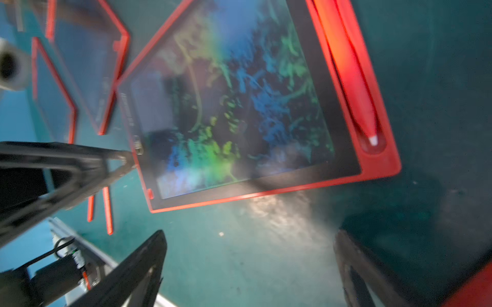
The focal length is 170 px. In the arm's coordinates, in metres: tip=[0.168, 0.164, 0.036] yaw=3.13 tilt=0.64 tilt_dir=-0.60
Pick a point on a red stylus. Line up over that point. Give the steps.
Red stylus: pixel (359, 100)
Going straight down, the gripper lands at: (275, 219)
Offset right in the image ≈ 0.043 m
Offset up in the image ≈ 0.073 m
Image right, in the arm's axes = (cos(yaw), sin(yaw)) = (cos(3.13), sin(3.13)) = (-1.000, 0.012)
Image up, in the arm's axes = (-sin(yaw), cos(yaw)) = (-0.012, -1.000)
Move = offset right * image right + offset up * image up = 0.043 * (-1.000, 0.012) + 0.073 * (-0.012, -1.000) = (-0.044, -0.072) m
New position = tip + move = (0.168, 0.164) + (-0.044, -0.072) = (0.124, 0.092) m
Length of the move = sqrt((-0.044)^2 + (-0.072)^2) = 0.084 m
Lined up to begin with (within 0.02 m)? 0.084 >= 0.02, so no
